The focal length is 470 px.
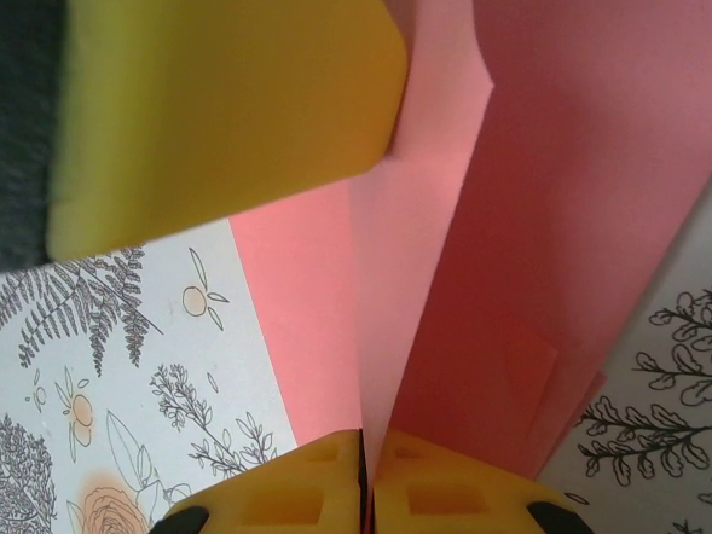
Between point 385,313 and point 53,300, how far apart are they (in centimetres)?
12.4

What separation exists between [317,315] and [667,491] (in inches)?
2.77

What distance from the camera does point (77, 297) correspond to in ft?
0.486

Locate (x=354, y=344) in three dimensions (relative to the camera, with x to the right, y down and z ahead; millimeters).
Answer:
(0, 16, 100)

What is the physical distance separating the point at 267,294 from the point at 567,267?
0.065 metres

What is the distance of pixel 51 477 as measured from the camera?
0.166 m

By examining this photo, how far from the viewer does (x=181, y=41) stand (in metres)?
0.031

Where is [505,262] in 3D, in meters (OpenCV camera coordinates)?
(0.026, -0.001, 0.081)

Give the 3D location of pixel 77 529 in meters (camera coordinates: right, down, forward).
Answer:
(-0.095, 0.090, 0.160)

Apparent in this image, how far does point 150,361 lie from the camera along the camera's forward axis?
0.438 feet

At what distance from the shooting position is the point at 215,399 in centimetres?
12.2

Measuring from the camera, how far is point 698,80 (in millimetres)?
66

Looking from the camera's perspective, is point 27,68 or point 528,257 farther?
point 528,257

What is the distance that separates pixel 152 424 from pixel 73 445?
0.044 meters

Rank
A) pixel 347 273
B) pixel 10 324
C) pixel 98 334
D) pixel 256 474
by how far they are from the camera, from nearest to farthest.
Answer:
pixel 256 474
pixel 347 273
pixel 98 334
pixel 10 324

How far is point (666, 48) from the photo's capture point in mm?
67

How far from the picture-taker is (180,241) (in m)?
0.123

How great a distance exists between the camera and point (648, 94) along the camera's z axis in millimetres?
68

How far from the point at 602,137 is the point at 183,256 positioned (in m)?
0.099

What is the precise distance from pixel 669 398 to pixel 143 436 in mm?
133

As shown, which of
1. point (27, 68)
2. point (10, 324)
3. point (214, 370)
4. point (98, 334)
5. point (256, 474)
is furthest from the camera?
point (10, 324)

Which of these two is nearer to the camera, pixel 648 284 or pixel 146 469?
pixel 648 284

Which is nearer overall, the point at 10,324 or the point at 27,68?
the point at 27,68
